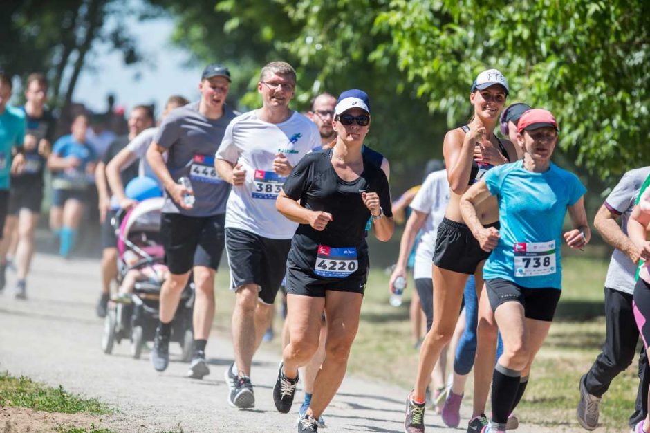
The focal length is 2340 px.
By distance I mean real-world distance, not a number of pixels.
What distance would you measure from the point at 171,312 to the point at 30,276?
637 inches

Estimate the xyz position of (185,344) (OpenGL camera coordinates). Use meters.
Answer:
(-1.32, -1.21, -22.12)

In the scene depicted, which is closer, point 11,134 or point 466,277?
point 466,277

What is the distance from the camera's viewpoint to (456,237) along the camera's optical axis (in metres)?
14.9

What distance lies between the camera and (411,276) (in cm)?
4809

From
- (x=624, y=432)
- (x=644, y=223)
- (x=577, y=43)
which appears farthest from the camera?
(x=577, y=43)

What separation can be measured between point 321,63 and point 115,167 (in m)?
8.47

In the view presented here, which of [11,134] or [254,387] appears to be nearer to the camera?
[254,387]

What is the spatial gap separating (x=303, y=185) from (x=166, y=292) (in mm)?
5971

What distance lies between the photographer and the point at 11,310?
2739cm

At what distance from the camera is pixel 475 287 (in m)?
16.3

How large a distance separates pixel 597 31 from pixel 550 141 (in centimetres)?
725

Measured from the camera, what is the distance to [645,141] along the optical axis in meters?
21.6

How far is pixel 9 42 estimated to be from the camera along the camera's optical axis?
66375 mm

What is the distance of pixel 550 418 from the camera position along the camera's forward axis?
60.4ft

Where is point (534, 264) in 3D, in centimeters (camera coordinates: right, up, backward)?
(123, -28, -1371)

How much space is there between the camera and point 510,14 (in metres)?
21.8

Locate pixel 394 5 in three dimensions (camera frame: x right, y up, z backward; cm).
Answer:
(75, 228, -2533)

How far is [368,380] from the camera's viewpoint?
22828 mm

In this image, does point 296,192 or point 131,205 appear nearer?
point 296,192

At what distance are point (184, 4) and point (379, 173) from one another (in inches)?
1693

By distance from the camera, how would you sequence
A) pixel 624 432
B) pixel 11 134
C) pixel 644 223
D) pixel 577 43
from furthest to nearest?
pixel 11 134, pixel 577 43, pixel 624 432, pixel 644 223

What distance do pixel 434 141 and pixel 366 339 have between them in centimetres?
656
